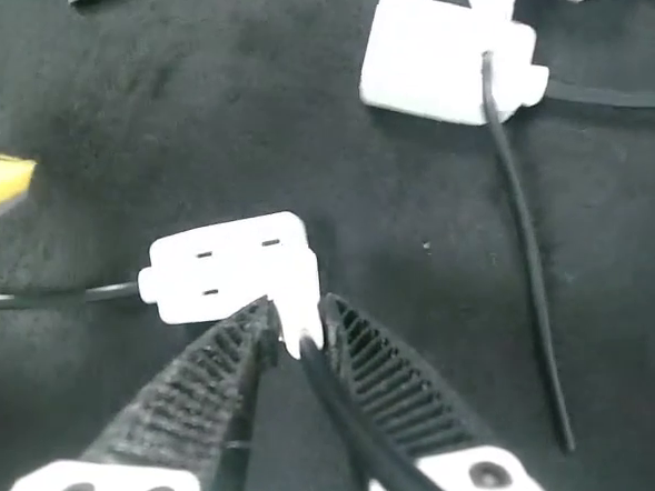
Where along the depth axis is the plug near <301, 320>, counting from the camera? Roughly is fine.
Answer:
About 132 mm
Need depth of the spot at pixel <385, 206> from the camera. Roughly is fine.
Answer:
About 173 mm
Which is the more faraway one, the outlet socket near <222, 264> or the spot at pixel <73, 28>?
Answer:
The spot at pixel <73, 28>
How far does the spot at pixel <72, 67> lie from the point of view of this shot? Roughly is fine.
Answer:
About 184 mm
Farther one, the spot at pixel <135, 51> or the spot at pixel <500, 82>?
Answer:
The spot at pixel <135, 51>
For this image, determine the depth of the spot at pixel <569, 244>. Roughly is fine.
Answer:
About 167 mm
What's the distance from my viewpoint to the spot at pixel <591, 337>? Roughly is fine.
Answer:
About 166 mm
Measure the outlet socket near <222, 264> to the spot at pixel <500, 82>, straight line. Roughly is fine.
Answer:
About 97 mm
